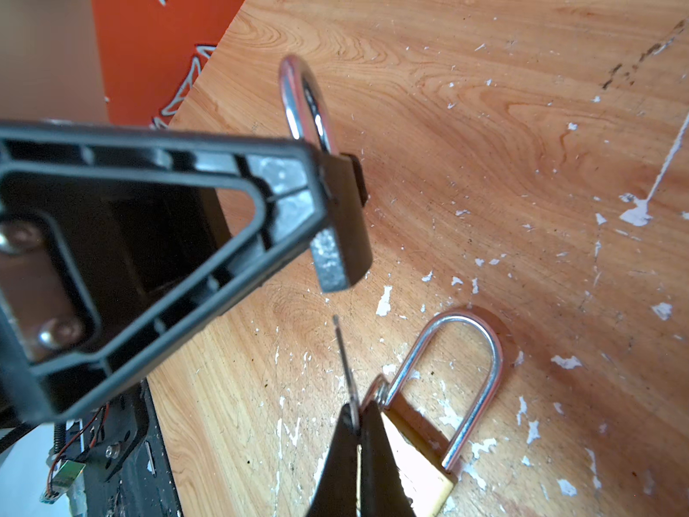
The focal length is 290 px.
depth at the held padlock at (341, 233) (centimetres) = 6.5
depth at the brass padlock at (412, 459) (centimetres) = 15.0
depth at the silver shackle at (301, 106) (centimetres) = 6.4
